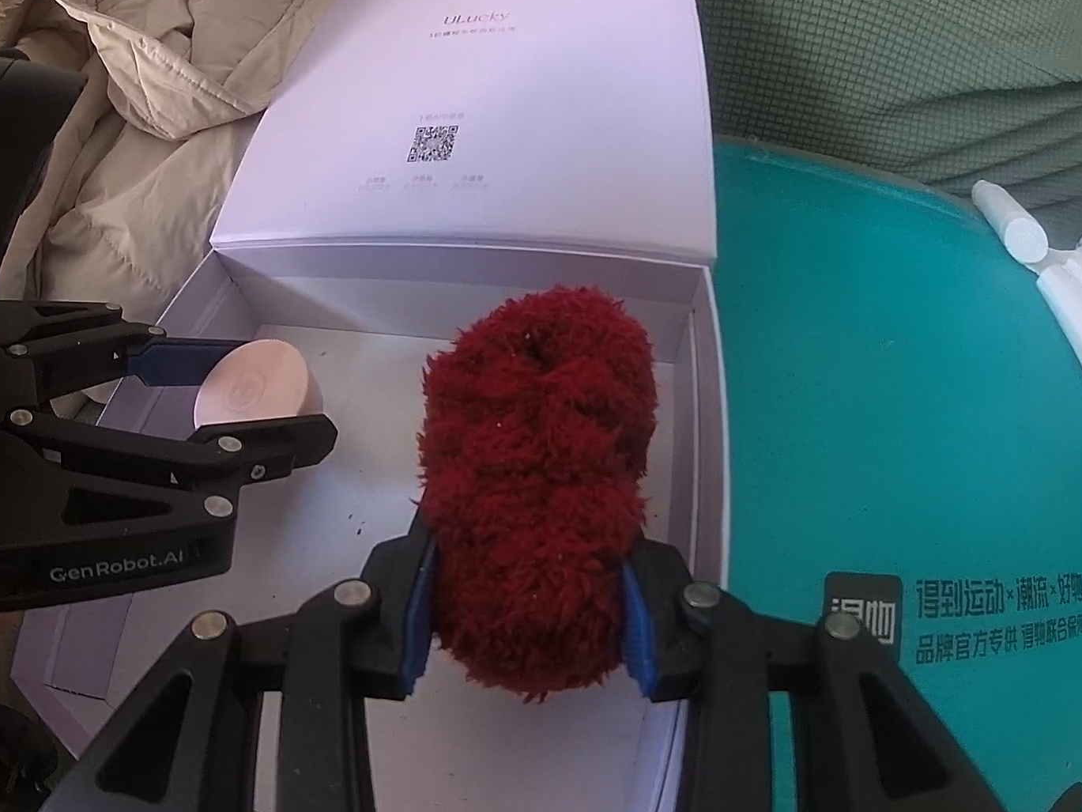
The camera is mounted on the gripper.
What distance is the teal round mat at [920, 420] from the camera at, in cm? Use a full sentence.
In camera coordinates, the teal round mat at [920, 420] has a depth of 16.8 cm.

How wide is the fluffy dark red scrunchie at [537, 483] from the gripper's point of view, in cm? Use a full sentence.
A gripper closing on the fluffy dark red scrunchie at [537, 483] needs an opening of about 5.1 cm.

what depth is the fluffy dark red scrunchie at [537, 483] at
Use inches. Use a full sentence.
The range from the camera to the fluffy dark red scrunchie at [537, 483] is 3.9 in.

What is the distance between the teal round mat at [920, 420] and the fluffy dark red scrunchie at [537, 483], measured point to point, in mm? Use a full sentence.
In the real scene, the teal round mat at [920, 420] and the fluffy dark red scrunchie at [537, 483] are separated by 195 mm, point to point.

